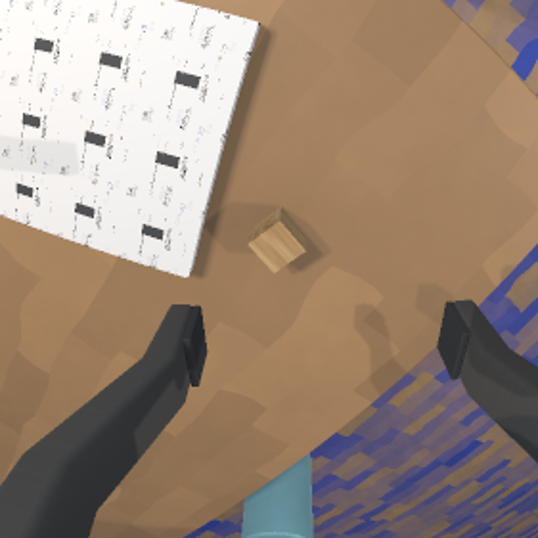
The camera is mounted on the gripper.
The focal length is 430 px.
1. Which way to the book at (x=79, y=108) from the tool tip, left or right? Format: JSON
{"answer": "left"}
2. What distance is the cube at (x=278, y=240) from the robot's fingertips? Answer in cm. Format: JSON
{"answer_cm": 13.4}
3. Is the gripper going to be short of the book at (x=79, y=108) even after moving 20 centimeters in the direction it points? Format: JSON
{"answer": false}
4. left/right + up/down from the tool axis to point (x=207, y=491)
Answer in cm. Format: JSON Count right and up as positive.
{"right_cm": -10.8, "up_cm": -34.6}
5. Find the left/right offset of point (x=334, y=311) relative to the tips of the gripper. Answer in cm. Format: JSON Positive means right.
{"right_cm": 2.0}
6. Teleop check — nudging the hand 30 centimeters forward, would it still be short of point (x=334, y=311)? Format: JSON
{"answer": false}
